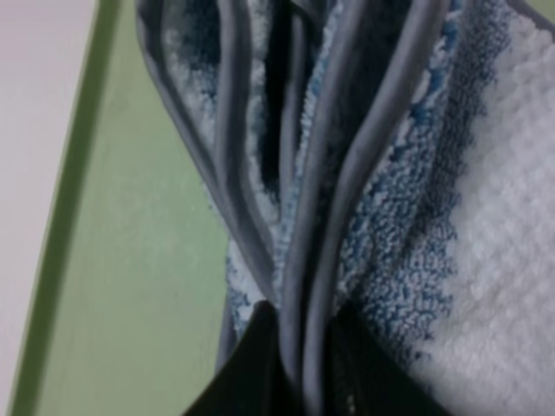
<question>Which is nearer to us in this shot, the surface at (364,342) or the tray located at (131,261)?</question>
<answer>surface at (364,342)</answer>
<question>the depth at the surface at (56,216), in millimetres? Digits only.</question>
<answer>256</answer>
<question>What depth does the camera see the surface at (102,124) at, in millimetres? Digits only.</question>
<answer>262</answer>
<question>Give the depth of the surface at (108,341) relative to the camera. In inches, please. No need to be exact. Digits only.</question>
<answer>9</answer>
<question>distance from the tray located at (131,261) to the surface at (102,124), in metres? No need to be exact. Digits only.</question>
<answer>0.07</answer>
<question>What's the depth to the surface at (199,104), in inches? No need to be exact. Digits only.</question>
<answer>5</answer>
